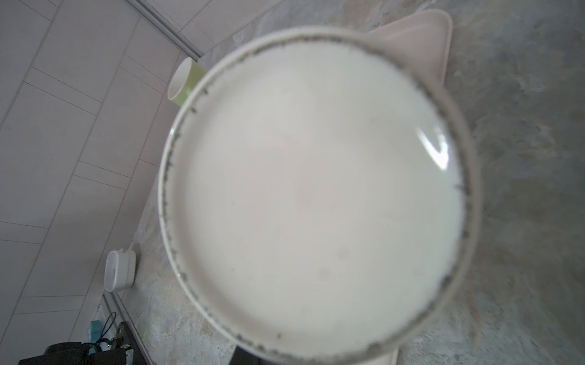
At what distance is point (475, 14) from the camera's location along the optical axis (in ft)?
0.662

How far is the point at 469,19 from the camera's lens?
0.669ft

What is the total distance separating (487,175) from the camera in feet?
0.535

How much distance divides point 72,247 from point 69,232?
1.62 inches

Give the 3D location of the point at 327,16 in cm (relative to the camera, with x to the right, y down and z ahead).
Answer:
(7.4, -27.8, 34.5)

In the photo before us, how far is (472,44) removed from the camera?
7.72 inches

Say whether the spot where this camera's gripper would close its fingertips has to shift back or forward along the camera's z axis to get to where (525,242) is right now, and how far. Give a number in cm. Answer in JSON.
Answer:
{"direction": "forward", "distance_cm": 4.6}

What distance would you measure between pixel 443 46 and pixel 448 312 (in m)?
0.236

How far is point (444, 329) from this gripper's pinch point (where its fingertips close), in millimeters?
141

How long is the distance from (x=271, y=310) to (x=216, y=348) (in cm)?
29.0

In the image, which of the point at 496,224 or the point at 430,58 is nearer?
the point at 496,224

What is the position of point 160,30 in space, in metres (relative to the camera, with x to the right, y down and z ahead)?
(-0.394, -0.487, 0.657)

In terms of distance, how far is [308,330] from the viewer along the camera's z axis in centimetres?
6.6

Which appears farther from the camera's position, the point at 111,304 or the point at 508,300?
the point at 111,304

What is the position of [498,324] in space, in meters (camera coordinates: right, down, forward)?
(0.146, 0.083, 0.139)

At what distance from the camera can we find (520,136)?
6.22 inches

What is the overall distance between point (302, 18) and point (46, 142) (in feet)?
2.199

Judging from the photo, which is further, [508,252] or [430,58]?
[430,58]

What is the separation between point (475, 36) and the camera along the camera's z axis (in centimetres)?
19.6

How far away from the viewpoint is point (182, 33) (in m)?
0.666

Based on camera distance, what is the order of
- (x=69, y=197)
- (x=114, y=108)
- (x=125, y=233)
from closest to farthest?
(x=69, y=197) → (x=114, y=108) → (x=125, y=233)

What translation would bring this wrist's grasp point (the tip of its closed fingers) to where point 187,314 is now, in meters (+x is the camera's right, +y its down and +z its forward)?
(-0.165, 0.143, 0.257)

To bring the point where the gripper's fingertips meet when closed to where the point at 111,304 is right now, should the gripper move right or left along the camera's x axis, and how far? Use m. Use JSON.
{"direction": "left", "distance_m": 0.469}

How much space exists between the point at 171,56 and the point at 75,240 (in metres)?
0.600

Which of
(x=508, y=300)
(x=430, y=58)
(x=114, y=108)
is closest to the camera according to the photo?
(x=508, y=300)

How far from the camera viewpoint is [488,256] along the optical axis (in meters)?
0.151

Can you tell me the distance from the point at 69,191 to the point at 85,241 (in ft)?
0.449
